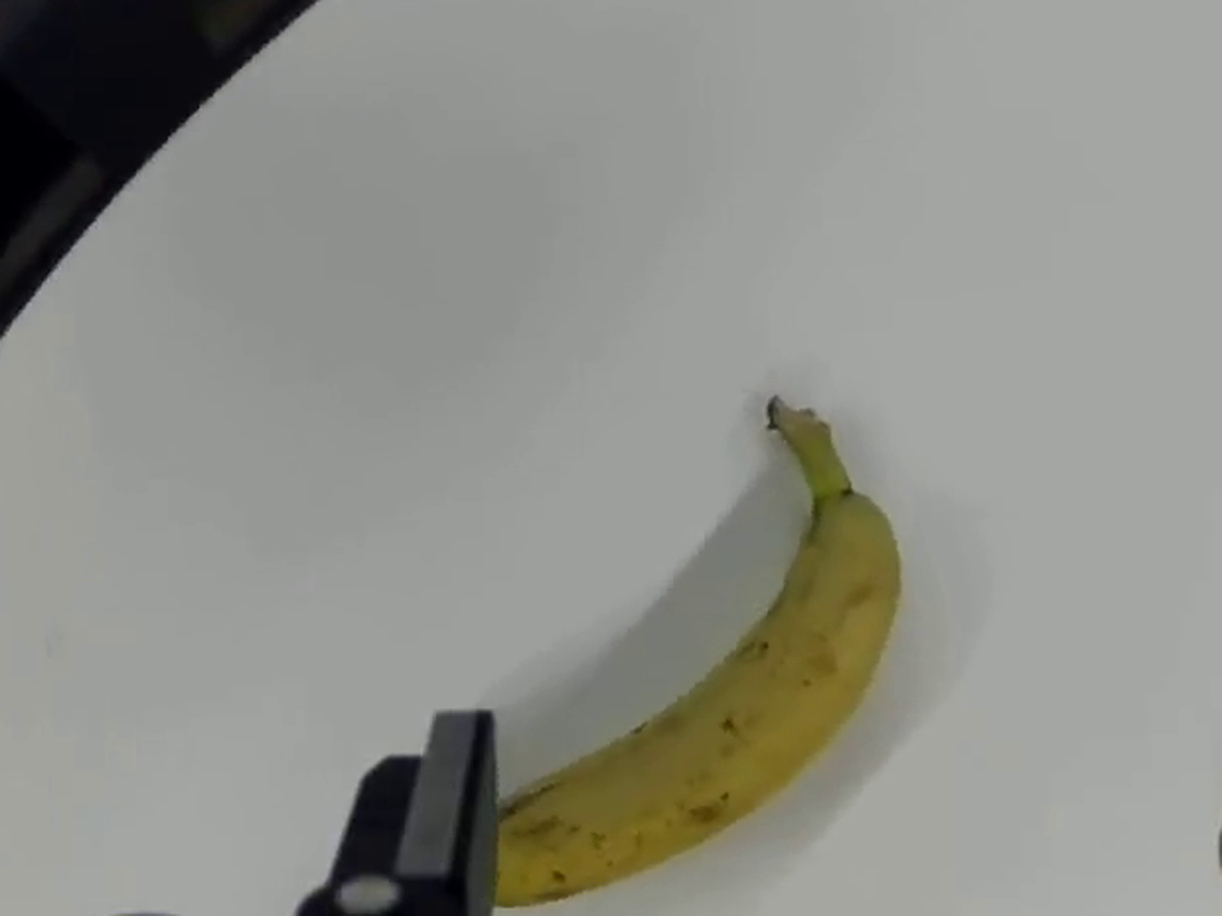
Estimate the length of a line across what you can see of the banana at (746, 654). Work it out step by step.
Actual size ≈ 13.8 cm
Edges: (592, 888), (855, 491)
Size in pixels = √((855 - 592)² + (888 - 491)²) = 476 px
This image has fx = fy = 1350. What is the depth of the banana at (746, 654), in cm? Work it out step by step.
Depth = focal length × actual size / size in pixels = 1350 × 13.8 / 476 = 39.1 cm
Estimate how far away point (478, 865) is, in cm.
13.2
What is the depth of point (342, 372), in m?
0.412
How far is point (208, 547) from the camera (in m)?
0.412
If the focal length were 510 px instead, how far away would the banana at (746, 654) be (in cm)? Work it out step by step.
Depth = focal length × actual size / size in pixels = 510 × 13.8 / 476 = 14.8 cm
